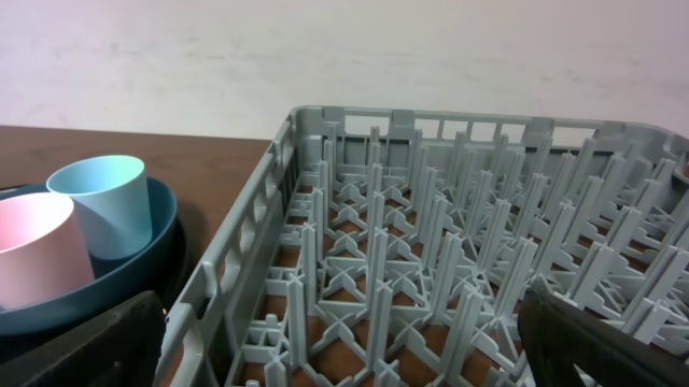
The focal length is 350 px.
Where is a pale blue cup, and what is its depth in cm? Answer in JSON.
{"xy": [109, 173], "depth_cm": 34.3}
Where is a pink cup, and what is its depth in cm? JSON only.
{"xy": [46, 269], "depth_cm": 24.3}
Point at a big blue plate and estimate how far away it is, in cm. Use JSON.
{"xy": [123, 273], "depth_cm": 27.2}
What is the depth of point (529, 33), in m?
0.51
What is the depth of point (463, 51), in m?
0.52
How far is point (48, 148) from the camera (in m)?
0.56
